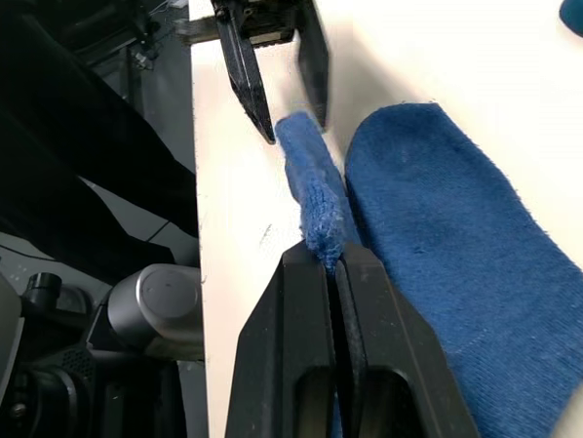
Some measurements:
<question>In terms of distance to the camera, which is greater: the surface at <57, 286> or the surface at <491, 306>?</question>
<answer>The surface at <57, 286></answer>
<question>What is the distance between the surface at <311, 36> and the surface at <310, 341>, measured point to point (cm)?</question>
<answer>About 19.6 cm</answer>
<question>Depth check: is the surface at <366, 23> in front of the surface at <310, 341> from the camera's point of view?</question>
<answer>No</answer>
